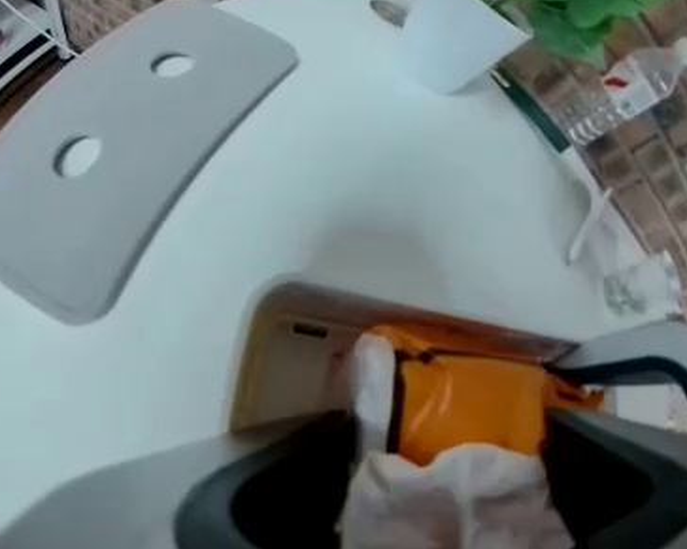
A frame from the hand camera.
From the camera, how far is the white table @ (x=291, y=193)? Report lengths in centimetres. 14.5 cm.
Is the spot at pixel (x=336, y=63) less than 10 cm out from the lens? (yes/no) No.
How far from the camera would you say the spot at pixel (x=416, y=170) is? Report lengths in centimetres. 18.7 cm.
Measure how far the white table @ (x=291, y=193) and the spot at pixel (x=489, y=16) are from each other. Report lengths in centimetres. 20.2 cm.
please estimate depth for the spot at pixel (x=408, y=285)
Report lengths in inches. 6.3 in.
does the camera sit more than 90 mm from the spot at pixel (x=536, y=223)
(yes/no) Yes.
